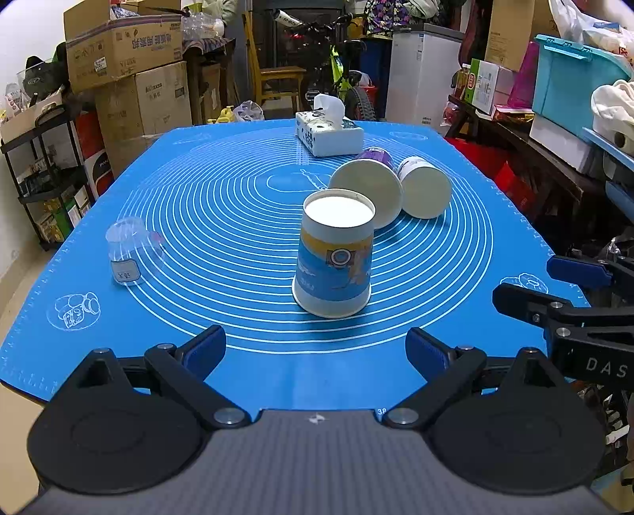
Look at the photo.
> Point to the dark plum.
Dark plum not visible
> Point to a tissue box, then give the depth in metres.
column 329, row 133, 0.451 m
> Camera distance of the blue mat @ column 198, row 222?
Approximately 0.333 m
